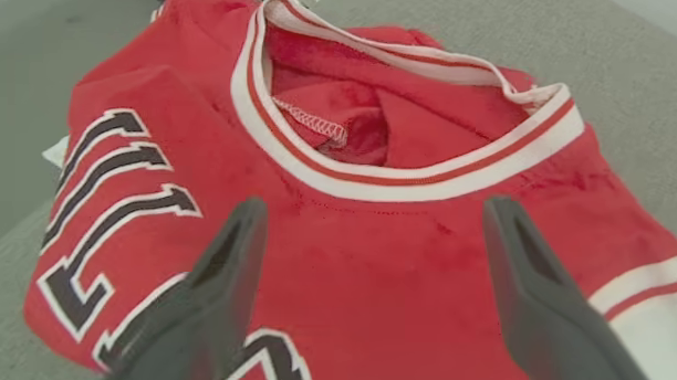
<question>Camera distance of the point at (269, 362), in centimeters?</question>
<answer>15.2 centimeters</answer>
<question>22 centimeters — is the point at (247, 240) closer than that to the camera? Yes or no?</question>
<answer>yes</answer>
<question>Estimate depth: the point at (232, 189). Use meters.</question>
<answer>0.205 meters</answer>
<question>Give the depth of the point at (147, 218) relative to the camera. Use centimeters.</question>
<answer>17.9 centimeters</answer>
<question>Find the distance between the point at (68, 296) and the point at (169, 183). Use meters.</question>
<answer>0.049 meters</answer>
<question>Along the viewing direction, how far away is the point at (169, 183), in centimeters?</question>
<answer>19.3 centimeters</answer>
